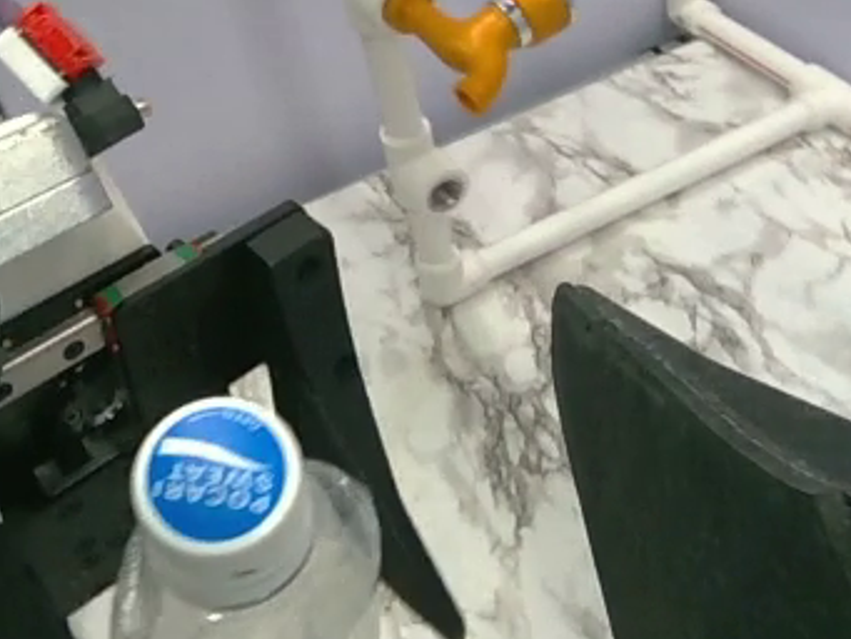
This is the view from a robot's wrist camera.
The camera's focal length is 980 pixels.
Does the width of the white cap near 220,502 fall short of 60 mm? Answer: yes
For the blue-labelled bottle near 248,582 to reach the location of the white cap near 220,502, what distances along the camera's left/right, up/down and forward/back are needed? Answer: left 4 mm, then up 15 mm, then back 4 mm
